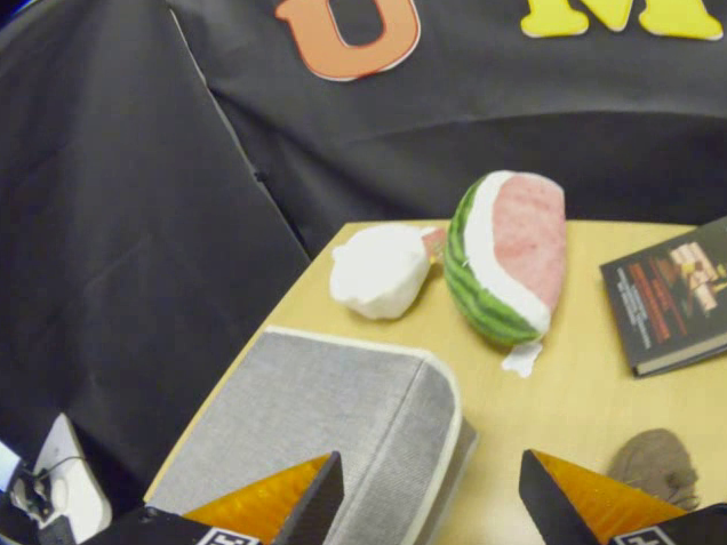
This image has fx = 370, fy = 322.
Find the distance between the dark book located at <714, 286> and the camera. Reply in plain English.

Close to 0.256 metres.

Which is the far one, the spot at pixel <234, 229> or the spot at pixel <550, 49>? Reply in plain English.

The spot at pixel <234, 229> is further away.

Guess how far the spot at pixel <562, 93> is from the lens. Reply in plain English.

That's 0.498 metres.

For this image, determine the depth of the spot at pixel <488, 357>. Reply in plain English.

About 0.414 metres from the camera.

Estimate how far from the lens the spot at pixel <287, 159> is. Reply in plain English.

Somewhere near 0.956 metres.

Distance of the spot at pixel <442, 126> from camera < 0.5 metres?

No

